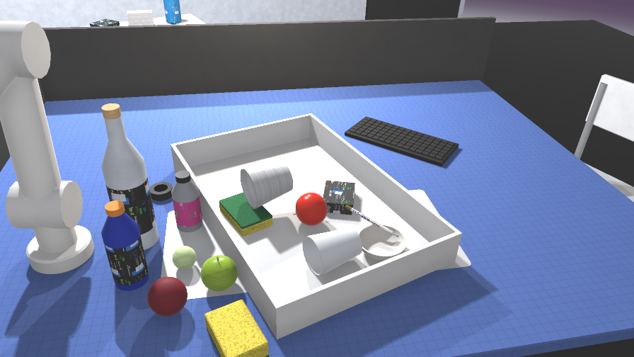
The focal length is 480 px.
How far is it from point <155, 304> over to the bottle at <186, 202>, in m?
0.246 m
Depth reading at point <131, 253>, in m?
0.851 m
depth check: point <427, 143> vs the bottle at <186, 202>, which is farther
point <427, 143>
Roughly how far is point <358, 278> from point <475, 274> in the actual scene, in m?
0.267 m
For the log: distance between point <271, 168> and point <131, 253>, in m?
0.336 m
What is the distance between the camera and the sponge at <245, 214>, in m?
1.041 m
